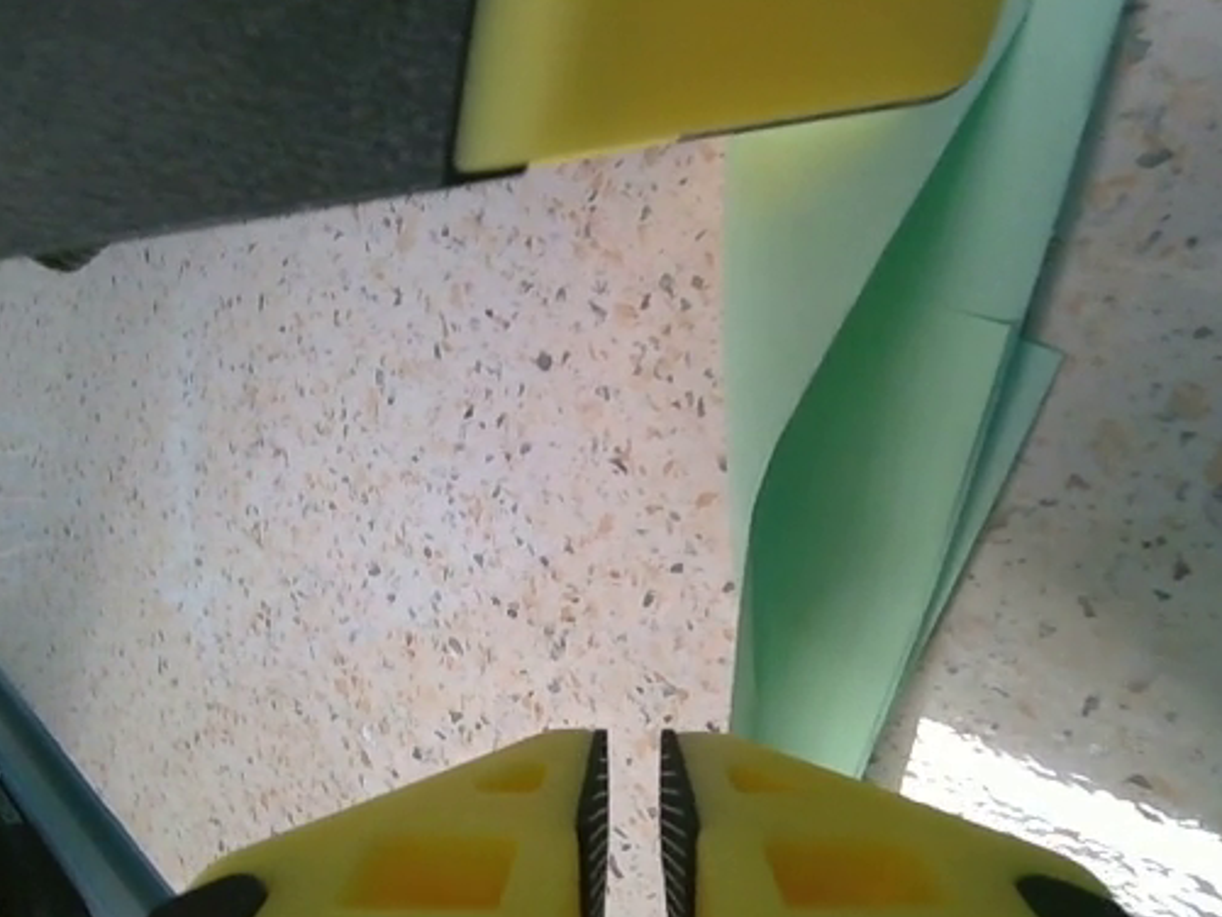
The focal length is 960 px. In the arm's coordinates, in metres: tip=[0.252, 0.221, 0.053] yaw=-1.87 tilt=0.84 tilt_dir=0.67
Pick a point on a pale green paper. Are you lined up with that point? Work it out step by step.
Pale green paper: pixel (886, 467)
Where the gripper would land if lowered straight down: (870, 673)
Gap right in the picture ~ 0.003 m
Gap up in the picture ~ 0.028 m
Picture right, in the arm's axes = (cos(yaw), sin(yaw)) = (cos(-1.87), sin(-1.87)) = (-0.295, -0.956)
Picture up, in the arm's axes = (-sin(yaw), cos(yaw)) = (0.956, -0.295)
Move = gap right * picture right + gap up * picture up = 0.003 * (-0.295, -0.956) + 0.028 * (0.956, -0.295) = (0.026, -0.011) m
Goal = tip + move = (0.252, 0.221) + (0.026, -0.011) = (0.278, 0.210) m
Distance to move = sqrt(0.026**2 + (-0.011)**2) = 0.028 m
Lined up (within 0.02 m)? 0.028 >= 0.02, so no
